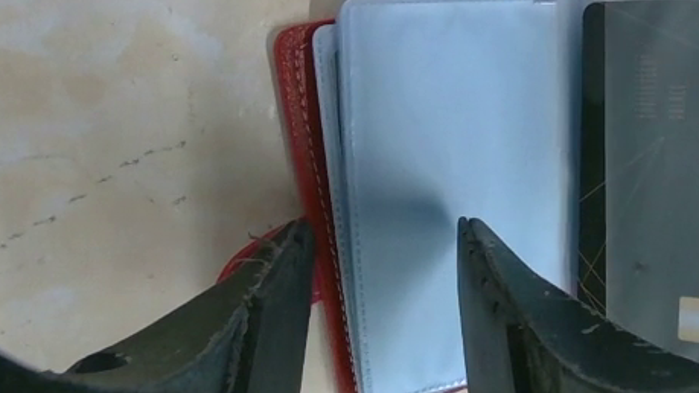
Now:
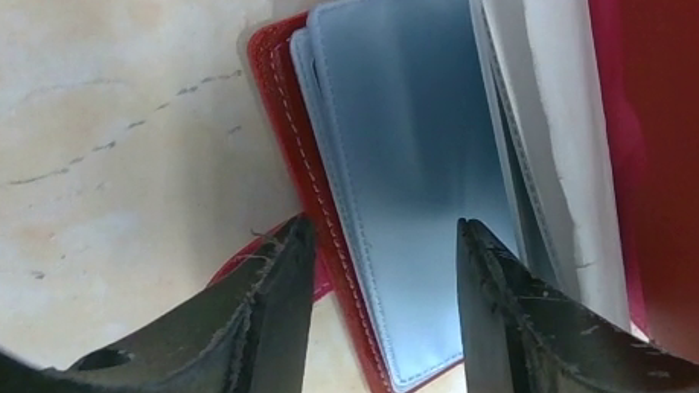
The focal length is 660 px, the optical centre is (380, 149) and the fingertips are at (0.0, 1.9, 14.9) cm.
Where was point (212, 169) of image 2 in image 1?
[156, 241]
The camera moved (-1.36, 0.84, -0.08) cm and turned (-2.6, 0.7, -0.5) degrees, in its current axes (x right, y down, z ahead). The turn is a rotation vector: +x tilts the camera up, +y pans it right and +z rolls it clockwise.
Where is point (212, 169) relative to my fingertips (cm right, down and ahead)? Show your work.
Same point in image 1: (156, 241)
Lens distortion: small
Corrected for the turn = (156, 241) rotated by (2.6, -0.7, 0.5) degrees = (147, 209)
Disparity in x = 147 - 212 = -65 px
Pixels from centre = 147 - 380 = -233 px
Depth = (focal length * move right - pixels from centre * move ahead) / disparity = (660 * (-1.36) - (-233) * (-0.08)) / (-65) = (-897.6 - 18.64) / (-65) = -916.24 / (-65) = 14.1 cm
Right of the camera = (x - centre x) * depth / focal length = (212 - 380) * 14.1 / 660 = -3.6 cm
Down from the camera = (y - centre y) * depth / focal length = (169 - 149) * 14.1 / 660 = 0.4 cm
From the fingertips = (right, down, depth) - fingertips = (-3.6, 0.4, 14.1) - (0.0, 1.9, 14.9) = (-3.6, -1.5, -0.8) cm
Between the fingers? maybe
